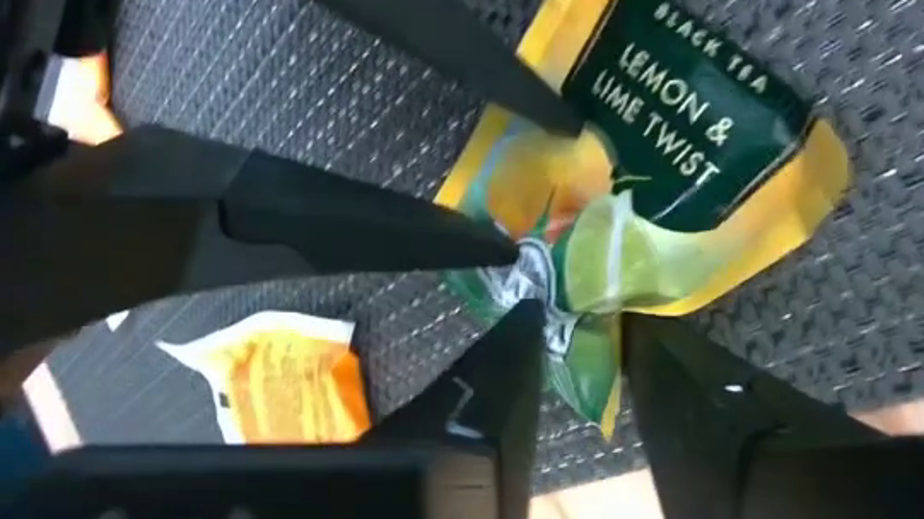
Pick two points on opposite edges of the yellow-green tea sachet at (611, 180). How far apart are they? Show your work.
Real size: about 7.2 cm
Opposite edges: (491, 321), (731, 41)
Size in the image = sqrt((731 - 491)^2 + (321 - 41)^2) = 369 px
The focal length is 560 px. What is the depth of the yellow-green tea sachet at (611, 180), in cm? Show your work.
Depth = focal length * real size / size in the image = 560 * 7.2 / 369 = 10.9 cm
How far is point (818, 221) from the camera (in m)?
0.090
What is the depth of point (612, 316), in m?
0.105
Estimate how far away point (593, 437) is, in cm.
12.1
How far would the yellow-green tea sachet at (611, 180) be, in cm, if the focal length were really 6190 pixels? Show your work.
Depth = focal length * real size / size in the image = 6190 * 7.2 / 369 = 120.8 cm
